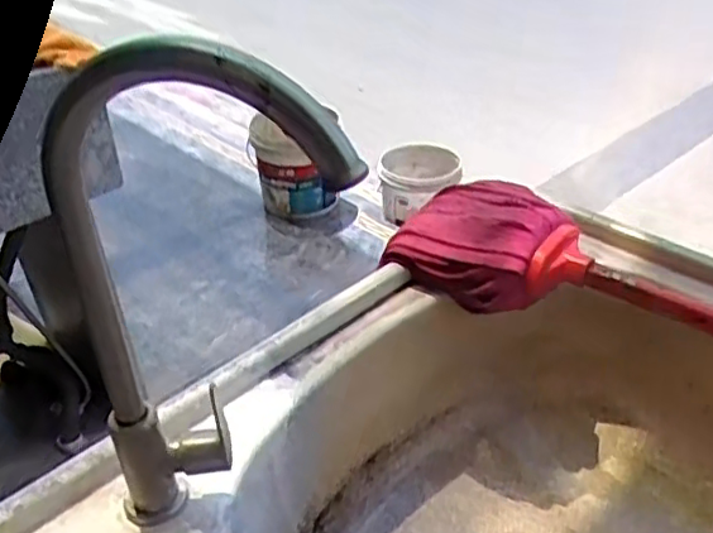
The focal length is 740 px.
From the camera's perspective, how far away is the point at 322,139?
0.979ft

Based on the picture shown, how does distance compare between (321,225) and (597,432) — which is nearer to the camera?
(597,432)

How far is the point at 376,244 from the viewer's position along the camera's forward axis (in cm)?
228.6

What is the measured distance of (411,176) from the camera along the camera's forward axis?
8.118 ft

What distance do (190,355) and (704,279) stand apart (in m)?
1.423

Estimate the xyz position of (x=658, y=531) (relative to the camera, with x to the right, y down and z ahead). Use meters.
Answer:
(0.279, 0.245, 0.680)

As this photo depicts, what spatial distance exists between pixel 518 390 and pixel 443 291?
0.164 meters

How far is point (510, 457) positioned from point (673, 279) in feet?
0.764

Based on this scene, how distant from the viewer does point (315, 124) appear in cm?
29.4

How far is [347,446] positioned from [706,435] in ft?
1.138

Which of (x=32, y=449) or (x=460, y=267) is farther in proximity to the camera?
(x=32, y=449)

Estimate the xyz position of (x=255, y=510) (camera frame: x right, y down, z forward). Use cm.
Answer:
(-7.3, 17.8, 53.7)

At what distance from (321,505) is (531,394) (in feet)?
0.862

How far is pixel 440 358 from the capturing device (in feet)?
2.312

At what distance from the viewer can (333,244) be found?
232.9 cm

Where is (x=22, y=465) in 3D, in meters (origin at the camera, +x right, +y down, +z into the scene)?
(-0.646, 0.385, 1.425)

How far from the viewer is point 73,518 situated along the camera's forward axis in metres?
0.478

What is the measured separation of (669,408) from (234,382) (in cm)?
43.7

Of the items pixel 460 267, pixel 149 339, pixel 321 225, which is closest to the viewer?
pixel 460 267

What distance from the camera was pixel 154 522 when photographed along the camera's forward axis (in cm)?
47.7

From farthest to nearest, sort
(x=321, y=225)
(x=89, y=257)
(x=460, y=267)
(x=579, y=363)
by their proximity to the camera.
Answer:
(x=321, y=225), (x=579, y=363), (x=460, y=267), (x=89, y=257)

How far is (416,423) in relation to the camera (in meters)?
0.716

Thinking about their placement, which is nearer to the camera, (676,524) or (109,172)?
(676,524)
